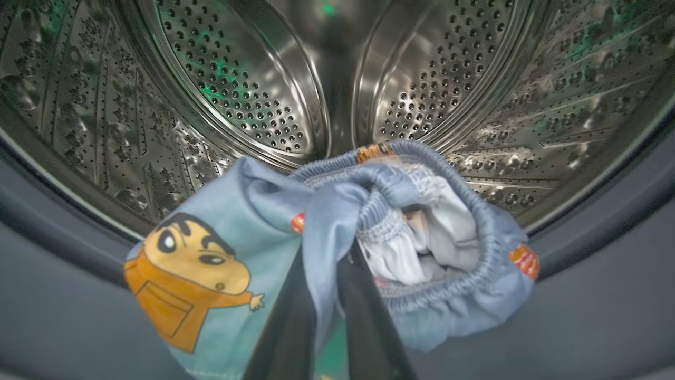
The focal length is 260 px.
Say the depth of point [53, 344]. Say it as you would aloud. Answer: Eleven centimetres
Find the steel drum and give the pixel. Answer: [237, 78]
Locate the grey gasket with one point. Answer: [606, 316]
How far is point [534, 56] from where the picture was taken? Say it as you would aloud. Answer: Thirty-two centimetres
